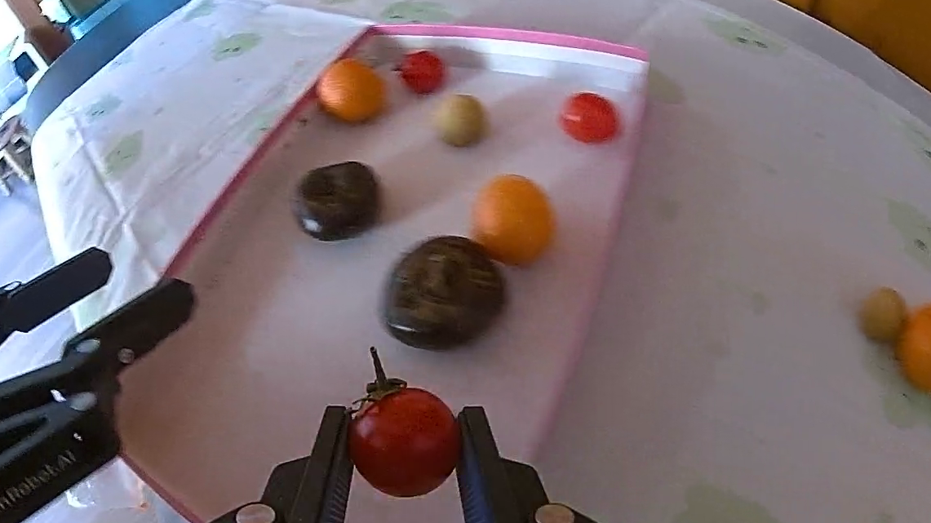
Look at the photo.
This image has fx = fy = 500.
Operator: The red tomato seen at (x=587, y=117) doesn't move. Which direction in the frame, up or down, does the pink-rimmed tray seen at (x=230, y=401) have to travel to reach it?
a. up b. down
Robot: a. up
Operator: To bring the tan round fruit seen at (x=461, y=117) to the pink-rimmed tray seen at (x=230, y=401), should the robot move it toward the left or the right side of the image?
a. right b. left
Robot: b. left
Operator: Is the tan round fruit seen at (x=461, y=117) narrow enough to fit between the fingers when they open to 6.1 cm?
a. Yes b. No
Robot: a. Yes
